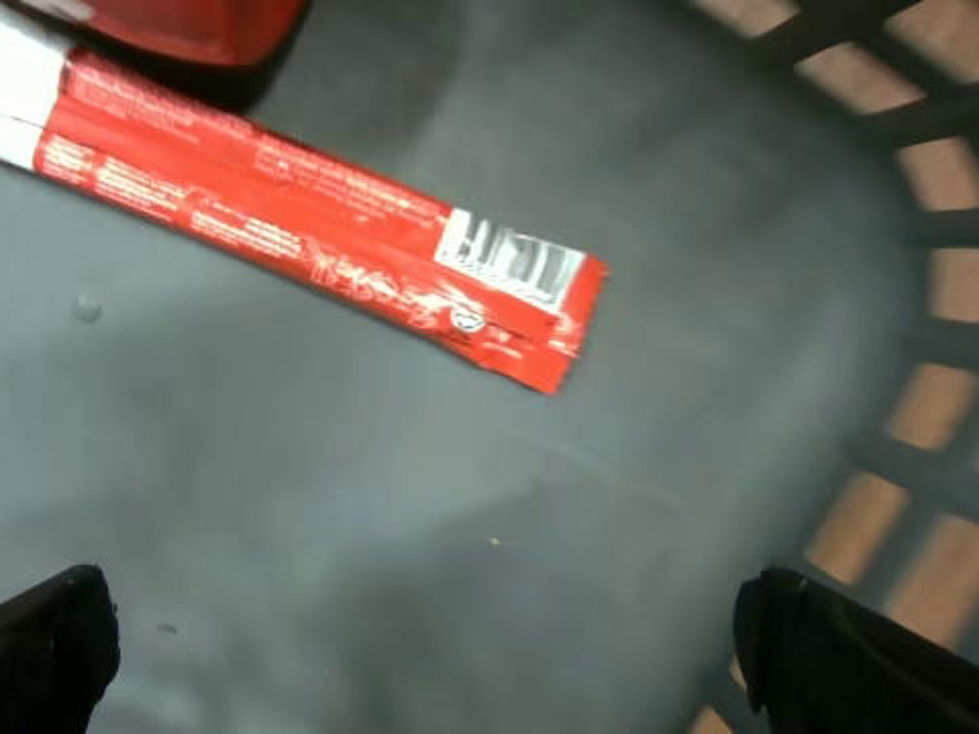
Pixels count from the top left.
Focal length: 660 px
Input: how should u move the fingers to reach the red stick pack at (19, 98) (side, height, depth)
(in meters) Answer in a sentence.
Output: That's 0.082 metres to the left, 0.063 metres up and 0.069 metres forward.
